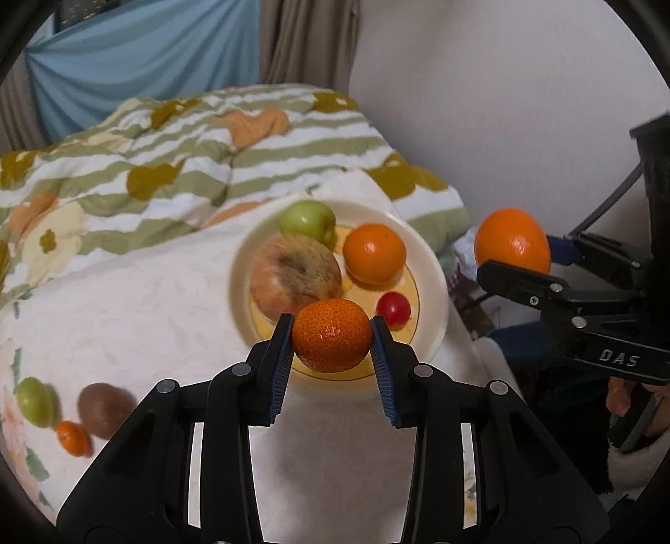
Between the point at (283,165) and the orange fruit at (374,253), the object deeper in the scene is the point at (283,165).
Between the small mandarin at (331,335) and the cream plate at (436,268), the object deeper in the scene is the cream plate.
Between the blotchy apple at (295,276) and the small red fruit at (394,309), the object deeper in the scene is the small red fruit.
Between the point at (147,171) and the point at (377,228), the object deeper in the scene is the point at (147,171).
Between the point at (440,124) and the green apple at (308,218), the object deeper in the scene is the point at (440,124).
Between the point at (390,448) and the desk at (147,301), the object deeper in the scene is the desk at (147,301).
The point at (328,236) lies at roughly 23.9 cm from the camera.
